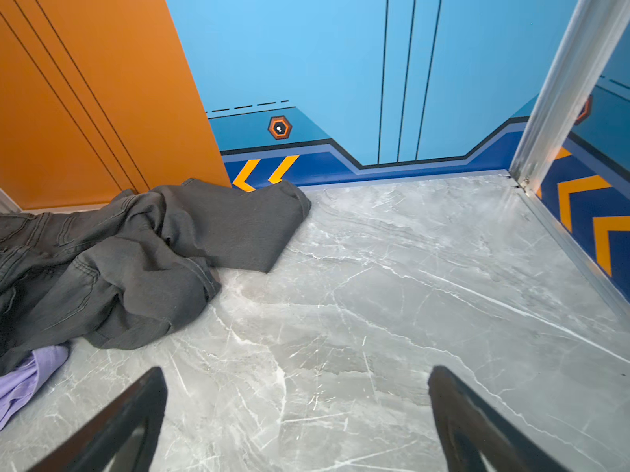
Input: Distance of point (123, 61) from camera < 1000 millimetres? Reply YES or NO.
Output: YES.
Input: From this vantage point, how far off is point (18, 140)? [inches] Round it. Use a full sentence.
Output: The range from the camera to point (18, 140) is 20 inches.
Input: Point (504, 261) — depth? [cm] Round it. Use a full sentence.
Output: The distance from the camera to point (504, 261) is 38 centimetres.
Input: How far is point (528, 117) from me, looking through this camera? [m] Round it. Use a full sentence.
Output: Seen from the camera, point (528, 117) lies at a depth of 0.48 metres.
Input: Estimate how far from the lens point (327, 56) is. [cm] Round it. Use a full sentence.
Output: From the viewpoint of this photo, point (327, 56) is 42 centimetres away.
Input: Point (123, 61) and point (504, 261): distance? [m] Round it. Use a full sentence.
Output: The 3D distance between point (123, 61) and point (504, 261) comes to 0.66 metres.
